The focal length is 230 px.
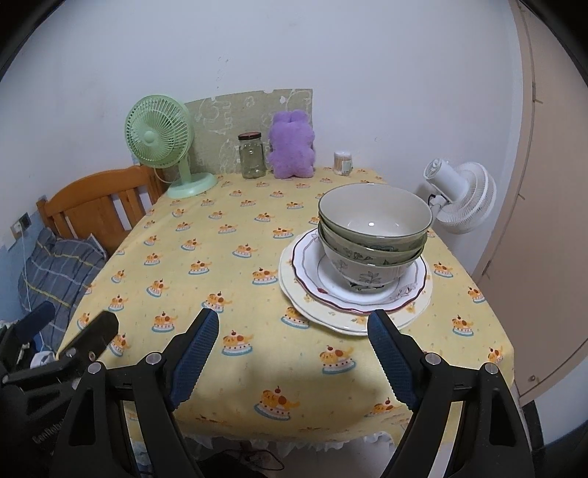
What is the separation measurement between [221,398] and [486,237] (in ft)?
4.89

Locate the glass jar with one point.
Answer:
[252, 156]

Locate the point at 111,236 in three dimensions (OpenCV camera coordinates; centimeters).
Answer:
(-87.8, -7.3, 84.1)

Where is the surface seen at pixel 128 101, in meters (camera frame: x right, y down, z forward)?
(-0.601, -0.550, 0.522)

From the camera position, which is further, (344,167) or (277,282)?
(344,167)

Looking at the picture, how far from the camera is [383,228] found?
0.28 metres

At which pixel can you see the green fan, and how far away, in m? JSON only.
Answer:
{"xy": [162, 147], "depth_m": 0.473}

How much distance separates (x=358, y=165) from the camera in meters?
0.76

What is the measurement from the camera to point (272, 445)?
0.524 feet

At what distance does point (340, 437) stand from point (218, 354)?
164mm

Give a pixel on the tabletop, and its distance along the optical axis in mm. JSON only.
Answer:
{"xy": [228, 235], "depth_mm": 434}

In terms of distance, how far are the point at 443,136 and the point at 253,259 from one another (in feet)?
2.86

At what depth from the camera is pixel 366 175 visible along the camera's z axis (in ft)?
2.23

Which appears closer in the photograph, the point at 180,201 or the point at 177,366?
the point at 177,366

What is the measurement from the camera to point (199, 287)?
1.068ft

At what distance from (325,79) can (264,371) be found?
780 millimetres

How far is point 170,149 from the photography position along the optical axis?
48.5cm

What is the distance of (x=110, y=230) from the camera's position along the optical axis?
2.689ft

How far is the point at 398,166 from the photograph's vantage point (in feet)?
2.49

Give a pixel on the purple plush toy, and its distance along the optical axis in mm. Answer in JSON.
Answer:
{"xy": [291, 145], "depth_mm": 613}

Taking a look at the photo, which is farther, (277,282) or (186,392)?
(277,282)
